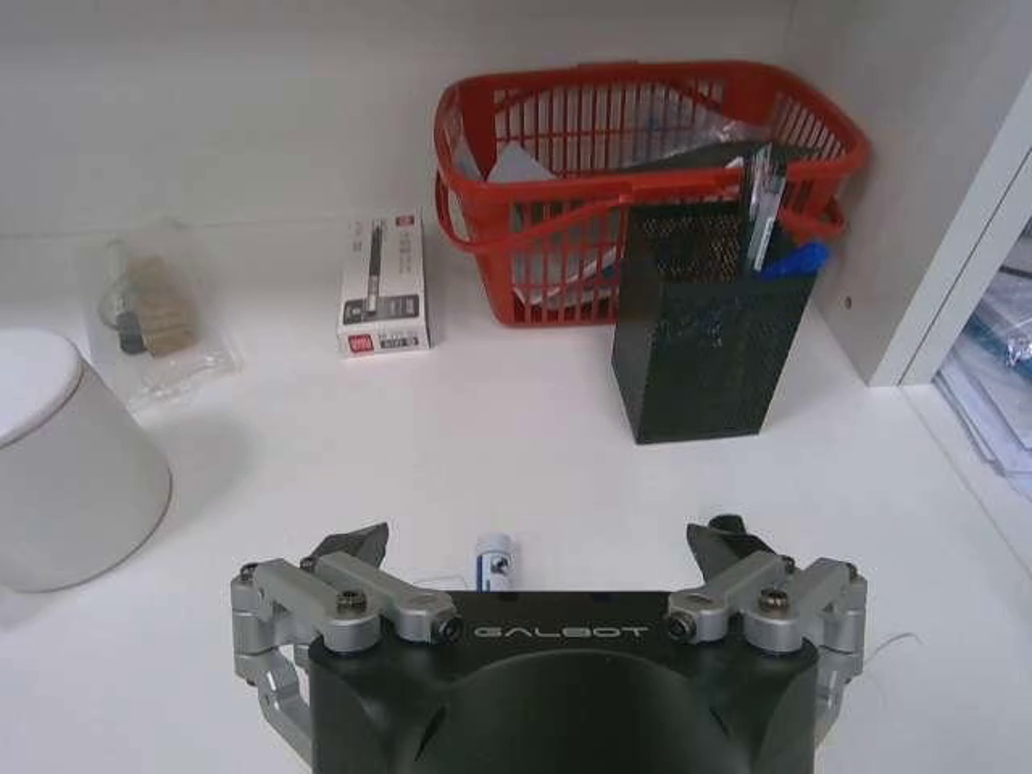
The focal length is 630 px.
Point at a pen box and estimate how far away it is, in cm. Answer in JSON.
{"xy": [384, 289], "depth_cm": 42.8}
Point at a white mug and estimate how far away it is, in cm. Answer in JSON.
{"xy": [65, 460], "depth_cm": 27.1}
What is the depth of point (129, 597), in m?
0.299
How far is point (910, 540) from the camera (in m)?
0.307
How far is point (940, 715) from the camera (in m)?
0.253
